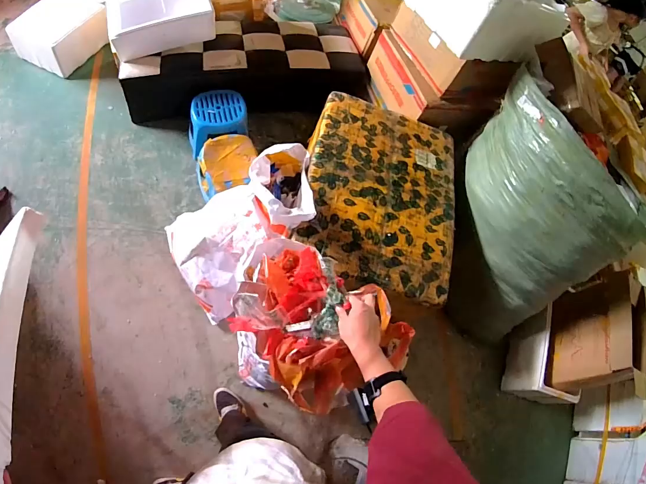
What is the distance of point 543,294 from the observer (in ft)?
4.03

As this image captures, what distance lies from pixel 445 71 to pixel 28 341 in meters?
2.12

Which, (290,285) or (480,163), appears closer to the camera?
(290,285)

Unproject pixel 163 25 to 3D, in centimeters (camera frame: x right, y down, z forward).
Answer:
(-60.7, -91.5, 118.6)

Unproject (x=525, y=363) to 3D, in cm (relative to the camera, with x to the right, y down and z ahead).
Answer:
(109.0, 60.3, 158.7)

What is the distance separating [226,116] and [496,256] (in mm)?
1286

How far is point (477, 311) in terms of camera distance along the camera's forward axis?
5.778 ft

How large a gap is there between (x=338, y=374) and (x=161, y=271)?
0.95m

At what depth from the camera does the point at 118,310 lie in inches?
50.93

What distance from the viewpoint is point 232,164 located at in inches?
54.54

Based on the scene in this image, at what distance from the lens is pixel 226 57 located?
1.42 metres

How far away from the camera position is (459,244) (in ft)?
5.83

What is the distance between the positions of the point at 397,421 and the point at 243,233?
81.2 centimetres

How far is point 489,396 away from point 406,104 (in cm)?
149.5

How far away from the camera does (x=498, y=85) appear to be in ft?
4.66

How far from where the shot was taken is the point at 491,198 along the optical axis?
1.25 metres

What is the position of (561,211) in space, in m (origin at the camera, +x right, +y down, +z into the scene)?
(0.811, -0.102, 1.008)

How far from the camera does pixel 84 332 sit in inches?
47.25

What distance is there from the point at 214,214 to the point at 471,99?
1.25 metres
